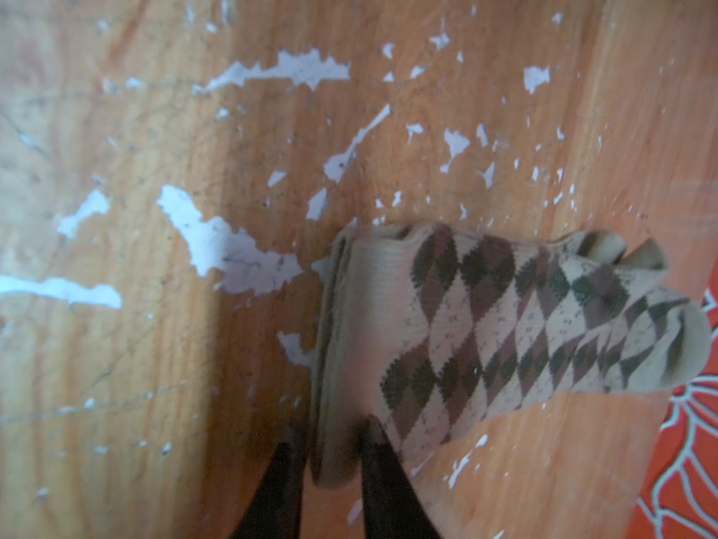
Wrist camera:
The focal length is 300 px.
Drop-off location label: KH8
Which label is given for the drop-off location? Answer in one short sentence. The drop-off location label is KH8.
How far from the camera would you say the cuff at (356,327) is, in centimeters? 8.9
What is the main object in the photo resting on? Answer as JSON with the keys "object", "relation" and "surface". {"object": "folded socks", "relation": "on", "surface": "worn wooden surface"}
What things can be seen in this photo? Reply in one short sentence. Folded diamond-patterned socks, a worn wooden surface, part of a red and white patterned item, and dark gripper tips are in view.
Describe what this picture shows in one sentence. Folded beige socks with a brown and dark diamond pattern lie on a scuffed wooden surface, with dark gripper tips at the bottom edge and a red and white pattern on the right.
The surface at (641,465) vs the surface at (231,37): how much deeper into the scene is the first, in centimeters? 37.5
Along the optical axis, what's the offset from the surface at (532,218) to the surface at (607,500), in centimeters? 22.1
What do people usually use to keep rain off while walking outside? An umbrella
